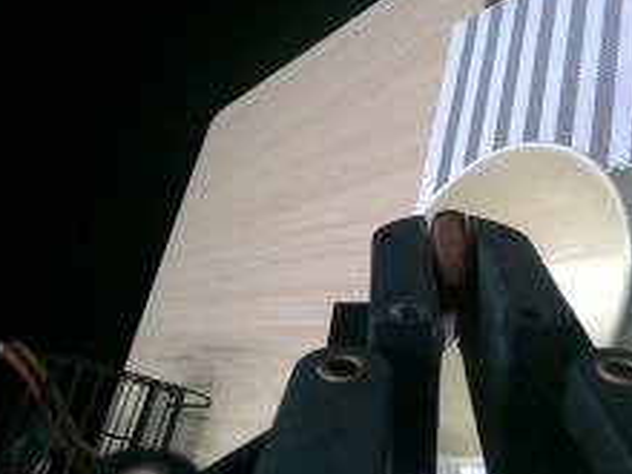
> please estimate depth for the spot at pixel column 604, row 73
Approx. 30.5 centimeters.
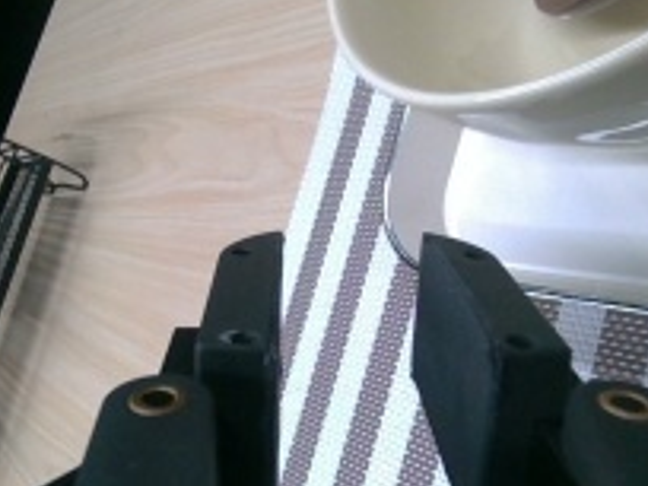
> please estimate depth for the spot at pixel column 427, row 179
Approx. 20.1 centimeters.
